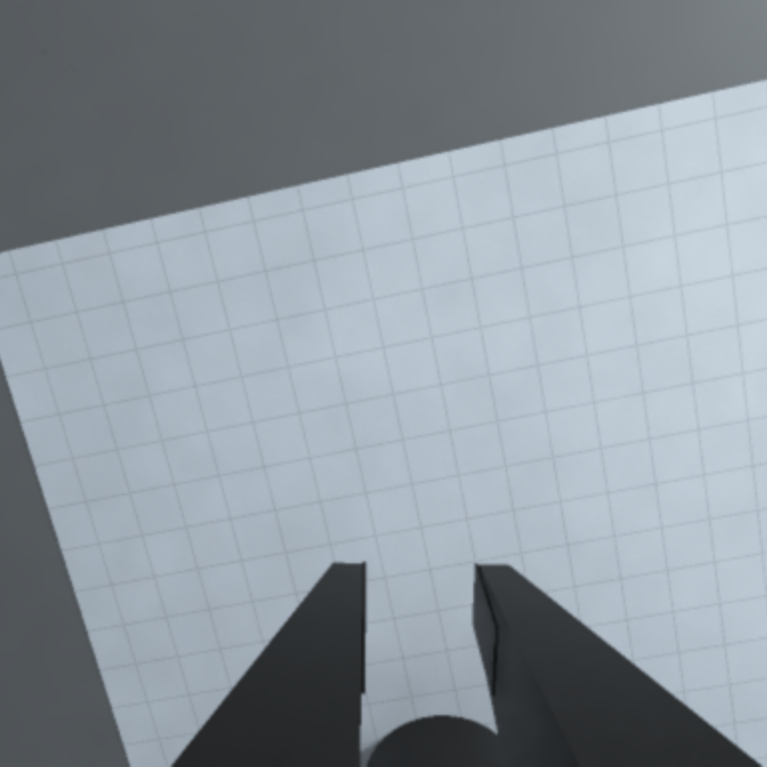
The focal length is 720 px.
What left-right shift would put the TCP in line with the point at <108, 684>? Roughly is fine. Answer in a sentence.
The lateral shift required before the jaws line up with the point at <108, 684> is 4 inches left.

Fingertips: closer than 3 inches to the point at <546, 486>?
No

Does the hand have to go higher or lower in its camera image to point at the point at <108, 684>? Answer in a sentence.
In image space, the end effector points at the point at <108, 684> after moving down.

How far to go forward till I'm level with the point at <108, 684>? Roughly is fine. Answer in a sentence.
In the gripper's forward direction, the gap from the tips to the point at <108, 684> measures 5 inches.

